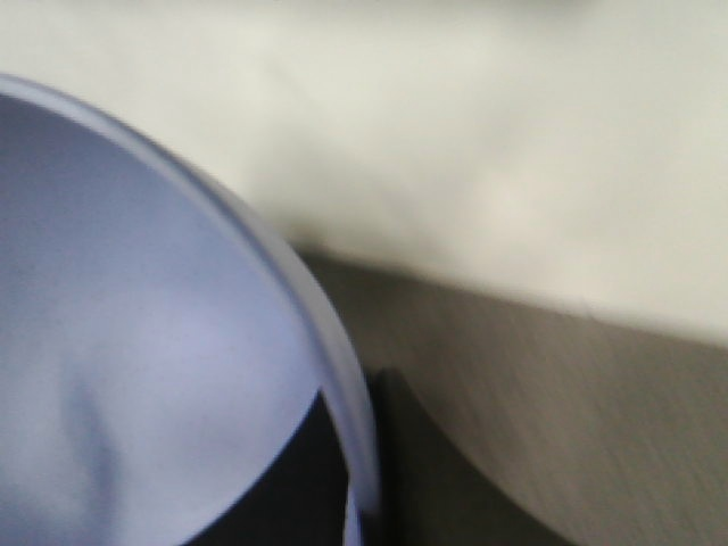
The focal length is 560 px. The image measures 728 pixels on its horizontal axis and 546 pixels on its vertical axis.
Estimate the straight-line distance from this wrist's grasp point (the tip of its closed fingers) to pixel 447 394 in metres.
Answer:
0.29

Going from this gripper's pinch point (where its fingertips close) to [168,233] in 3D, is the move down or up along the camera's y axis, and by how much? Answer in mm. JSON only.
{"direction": "up", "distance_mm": 39}

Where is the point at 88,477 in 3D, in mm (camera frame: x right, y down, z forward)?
(-80, 62, 161)

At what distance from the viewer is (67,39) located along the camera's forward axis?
42.3 centimetres

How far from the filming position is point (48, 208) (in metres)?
0.14

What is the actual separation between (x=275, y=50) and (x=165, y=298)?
263 millimetres

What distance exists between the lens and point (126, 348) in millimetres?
155

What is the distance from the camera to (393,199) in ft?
1.44

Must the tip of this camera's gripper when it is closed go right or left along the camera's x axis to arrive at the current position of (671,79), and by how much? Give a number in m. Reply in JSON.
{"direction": "right", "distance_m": 0.158}

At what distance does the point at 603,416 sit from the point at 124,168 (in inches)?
13.42

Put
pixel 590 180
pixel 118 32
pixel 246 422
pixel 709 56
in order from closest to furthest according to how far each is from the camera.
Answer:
pixel 246 422
pixel 709 56
pixel 590 180
pixel 118 32

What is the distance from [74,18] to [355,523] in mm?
434

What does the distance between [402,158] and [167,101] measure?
19.1cm

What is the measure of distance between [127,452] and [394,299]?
0.989 ft

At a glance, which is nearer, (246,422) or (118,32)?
(246,422)

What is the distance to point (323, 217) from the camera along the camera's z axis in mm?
490

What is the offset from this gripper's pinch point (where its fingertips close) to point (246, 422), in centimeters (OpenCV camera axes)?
(-3.3, 1.1, 3.1)

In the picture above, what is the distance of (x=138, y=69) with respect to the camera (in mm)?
422

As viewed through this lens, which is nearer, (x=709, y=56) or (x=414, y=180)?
(x=709, y=56)

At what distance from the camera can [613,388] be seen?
377mm

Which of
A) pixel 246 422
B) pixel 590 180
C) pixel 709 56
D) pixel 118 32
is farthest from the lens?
pixel 118 32

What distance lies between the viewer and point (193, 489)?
154mm

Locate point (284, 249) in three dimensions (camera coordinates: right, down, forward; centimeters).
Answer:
(-1.7, -0.2, 11.4)

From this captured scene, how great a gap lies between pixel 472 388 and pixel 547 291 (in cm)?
10.0

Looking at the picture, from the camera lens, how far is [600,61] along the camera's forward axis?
30.0cm

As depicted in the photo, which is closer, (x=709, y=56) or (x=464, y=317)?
(x=709, y=56)

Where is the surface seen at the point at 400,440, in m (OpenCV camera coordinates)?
(0.005, 0.028, 0.088)
